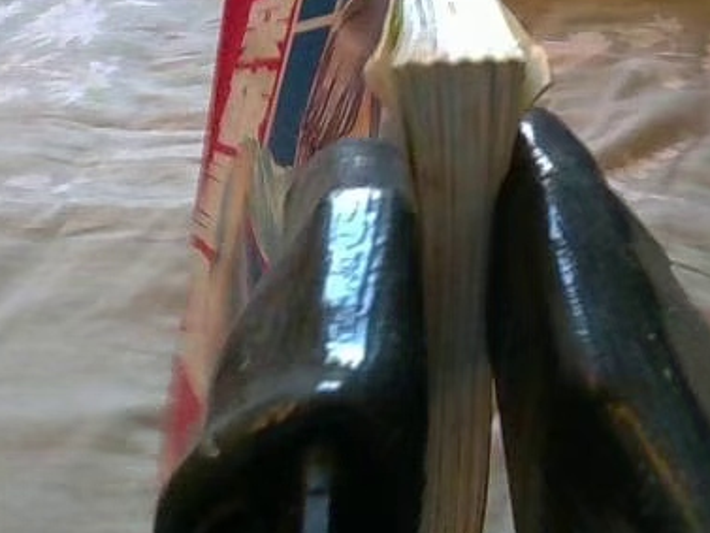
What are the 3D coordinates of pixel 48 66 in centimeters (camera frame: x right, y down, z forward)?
(-23.3, -15.2, 58.3)

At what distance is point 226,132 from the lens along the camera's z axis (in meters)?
0.197

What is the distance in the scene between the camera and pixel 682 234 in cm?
38.0

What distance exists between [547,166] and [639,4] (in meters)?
0.562

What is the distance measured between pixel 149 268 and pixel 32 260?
0.225 feet

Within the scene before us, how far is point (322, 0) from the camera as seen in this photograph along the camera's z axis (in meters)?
0.132

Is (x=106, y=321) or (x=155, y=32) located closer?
(x=106, y=321)

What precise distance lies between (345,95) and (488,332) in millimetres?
54

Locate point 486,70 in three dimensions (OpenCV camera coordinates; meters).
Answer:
(0.013, -0.019, 0.072)

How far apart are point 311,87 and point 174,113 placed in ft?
1.335

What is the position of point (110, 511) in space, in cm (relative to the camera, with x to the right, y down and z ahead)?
(-9.6, 9.6, 31.7)

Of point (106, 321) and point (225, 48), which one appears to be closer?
point (225, 48)

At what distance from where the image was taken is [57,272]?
41.7 cm

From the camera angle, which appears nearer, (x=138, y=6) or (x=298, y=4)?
(x=298, y=4)

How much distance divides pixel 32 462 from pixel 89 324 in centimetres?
7.4

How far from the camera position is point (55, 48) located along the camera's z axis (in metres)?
0.605

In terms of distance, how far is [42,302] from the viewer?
403mm

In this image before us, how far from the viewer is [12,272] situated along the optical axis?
1.383ft

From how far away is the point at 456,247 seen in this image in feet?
0.254

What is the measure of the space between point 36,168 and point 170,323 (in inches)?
7.00

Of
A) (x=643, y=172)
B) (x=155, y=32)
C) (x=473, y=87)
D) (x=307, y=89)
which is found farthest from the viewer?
(x=155, y=32)

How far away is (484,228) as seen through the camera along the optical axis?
7.7cm

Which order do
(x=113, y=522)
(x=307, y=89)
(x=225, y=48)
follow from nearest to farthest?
1. (x=307, y=89)
2. (x=225, y=48)
3. (x=113, y=522)
